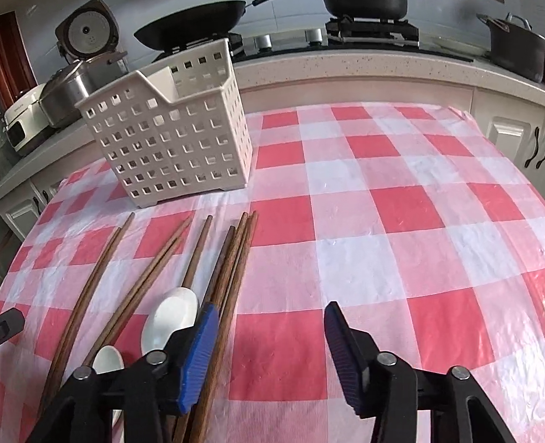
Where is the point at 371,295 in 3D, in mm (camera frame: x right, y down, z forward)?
(64, 47, 154)

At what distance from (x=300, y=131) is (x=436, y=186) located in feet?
0.64

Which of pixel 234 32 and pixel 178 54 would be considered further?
pixel 234 32

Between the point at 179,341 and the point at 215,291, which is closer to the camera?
the point at 179,341

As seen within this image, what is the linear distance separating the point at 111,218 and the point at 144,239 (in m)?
0.09

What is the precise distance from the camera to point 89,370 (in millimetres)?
59

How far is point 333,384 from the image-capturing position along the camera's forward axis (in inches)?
4.67

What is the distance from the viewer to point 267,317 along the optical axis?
157mm

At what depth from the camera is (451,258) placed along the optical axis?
0.16 meters

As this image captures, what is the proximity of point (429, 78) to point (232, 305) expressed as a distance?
465 mm

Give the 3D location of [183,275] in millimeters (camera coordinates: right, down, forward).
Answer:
(-70, 42, 195)

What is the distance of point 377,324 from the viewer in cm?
13.9

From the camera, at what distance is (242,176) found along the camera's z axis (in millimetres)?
253

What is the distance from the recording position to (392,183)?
23.1cm

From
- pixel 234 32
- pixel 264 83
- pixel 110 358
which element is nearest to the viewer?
pixel 110 358

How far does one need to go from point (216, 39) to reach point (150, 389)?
70.2 cm

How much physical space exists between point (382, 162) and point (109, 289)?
30.2 centimetres

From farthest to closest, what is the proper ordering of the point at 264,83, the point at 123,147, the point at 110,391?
the point at 264,83
the point at 123,147
the point at 110,391

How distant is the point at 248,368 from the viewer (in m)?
0.13

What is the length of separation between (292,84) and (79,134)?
43.5 cm

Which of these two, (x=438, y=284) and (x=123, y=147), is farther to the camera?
(x=123, y=147)

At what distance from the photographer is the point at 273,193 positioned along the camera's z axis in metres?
0.25

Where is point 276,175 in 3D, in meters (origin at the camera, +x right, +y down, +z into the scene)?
(0.004, -0.049, 0.271)
